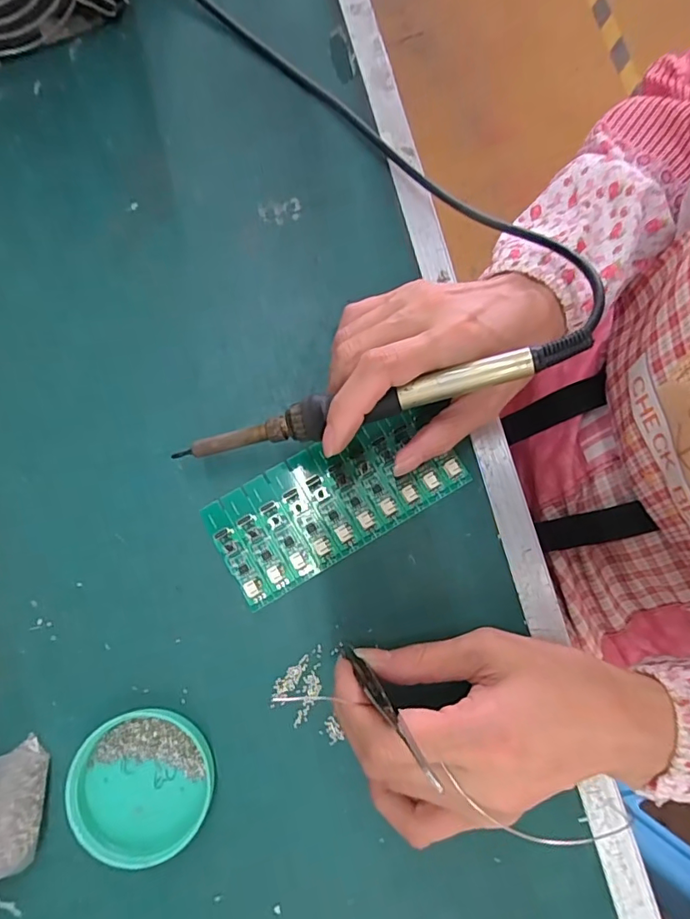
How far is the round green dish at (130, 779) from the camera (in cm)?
25.1
